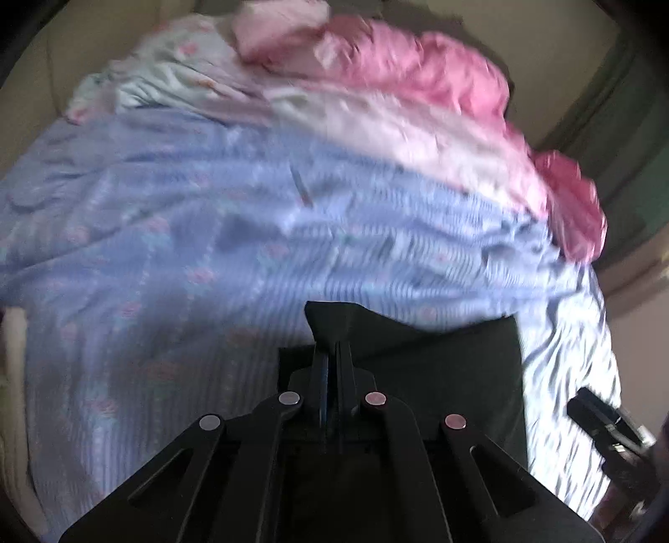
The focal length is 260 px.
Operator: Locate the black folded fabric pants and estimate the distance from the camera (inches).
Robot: (438,368), 7 inches
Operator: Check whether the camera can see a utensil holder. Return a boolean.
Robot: False
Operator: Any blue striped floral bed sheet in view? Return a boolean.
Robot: True
